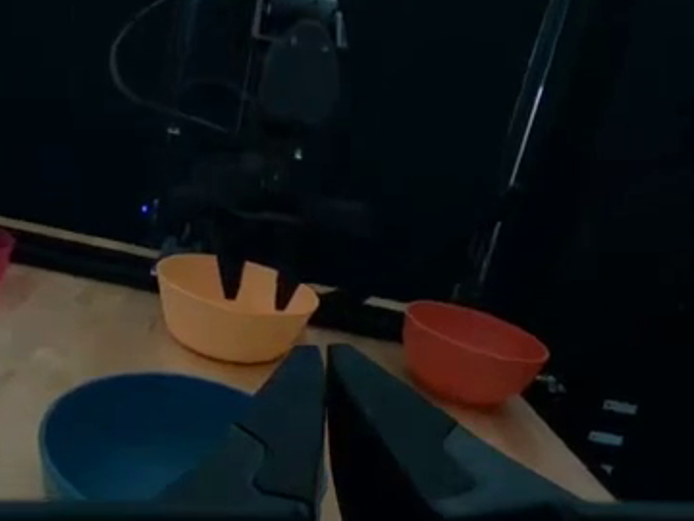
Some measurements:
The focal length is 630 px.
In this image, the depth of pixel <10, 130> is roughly 1200 millimetres.
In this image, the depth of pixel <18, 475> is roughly 359 millimetres.
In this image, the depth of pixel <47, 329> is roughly 556 millimetres.
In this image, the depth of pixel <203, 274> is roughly 695 millimetres.
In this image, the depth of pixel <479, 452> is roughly 69 millimetres.
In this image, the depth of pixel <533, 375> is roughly 644 millimetres.
